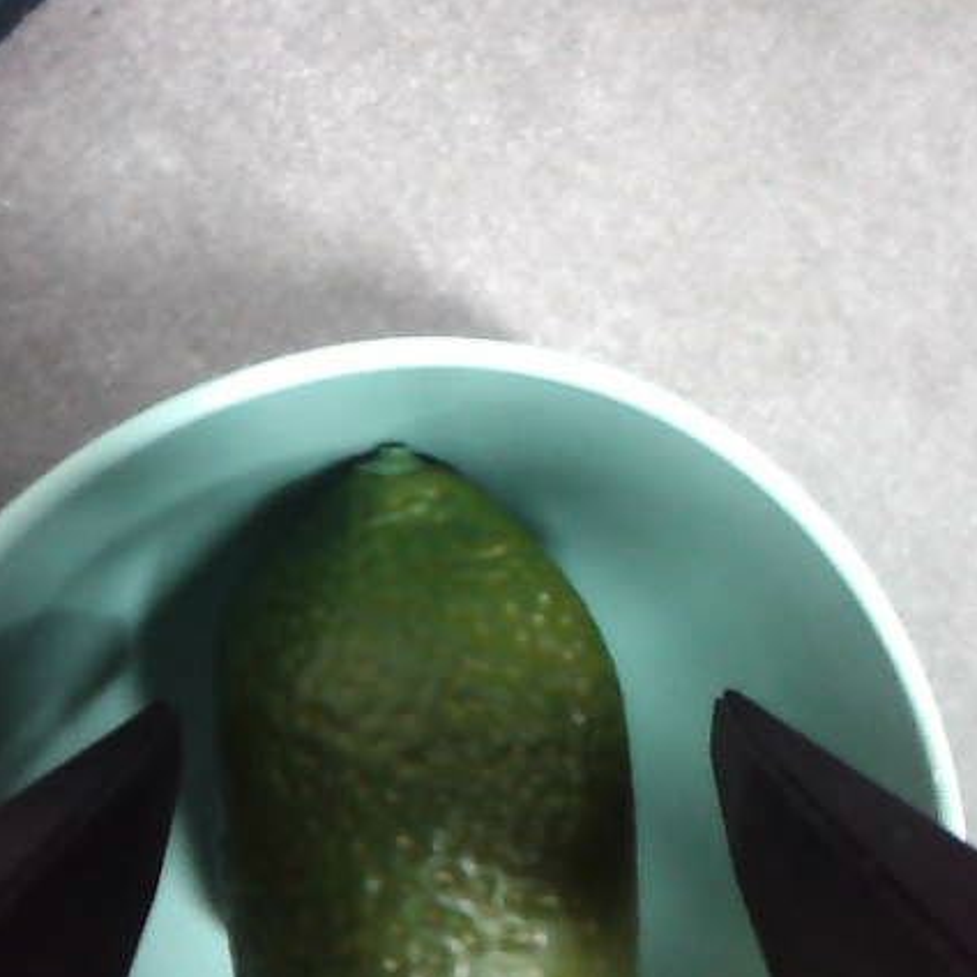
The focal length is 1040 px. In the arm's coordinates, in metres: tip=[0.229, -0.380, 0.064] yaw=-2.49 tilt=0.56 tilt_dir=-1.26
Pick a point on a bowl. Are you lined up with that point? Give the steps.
Bowl: at (72, 614)
Going straight down, the gripper lands at: (458, 727)
Offset right in the image ≈ -0.045 m
Offset up in the image ≈ 0.014 m
Image right, in the arm's axes = (cos(yaw), sin(yaw)) = (cos(-2.49), sin(-2.49)) = (-0.795, -0.606)
Image up, in the arm's axes = (-sin(yaw), cos(yaw)) = (0.606, -0.795)
Move = offset right × image right + offset up × image up = -0.045 × (-0.795, -0.606) + 0.014 × (0.606, -0.795) = (0.044, 0.016) m
New position = tip + move = (0.229, -0.380) + (0.044, 0.016) = (0.273, -0.364) m
Length of the move = √(0.044² + 0.016²) = 0.047 m
Lined up (within 0.02 m)? 0.047 ≥ 0.02, so no
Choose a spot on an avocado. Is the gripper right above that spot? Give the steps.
Avocado: at (425, 733)
Going straight down, the gripper lands at: (458, 727)
Offset right in the image ≈ -0.007 m
Offset up in the image ≈ 0.000 m
Image right, in the arm's axes = (cos(yaw), sin(yaw)) = (cos(-2.49), sin(-2.49)) = (-0.795, -0.606)
Image up, in the arm's axes = (-sin(yaw), cos(yaw)) = (0.606, -0.795)
Move = offset right × image right + offset up × image up = -0.007 × (-0.795, -0.606) + 0.000 × (0.606, -0.795) = (0.006, 0.004) m
New position = tip + move = (0.229, -0.380) + (0.006, 0.004) = (0.235, -0.376) m
Length of the move = √(0.006² + 0.004²) = 0.007 m
Lined up (within 0.02 m)? 0.007 < 0.02, so yes
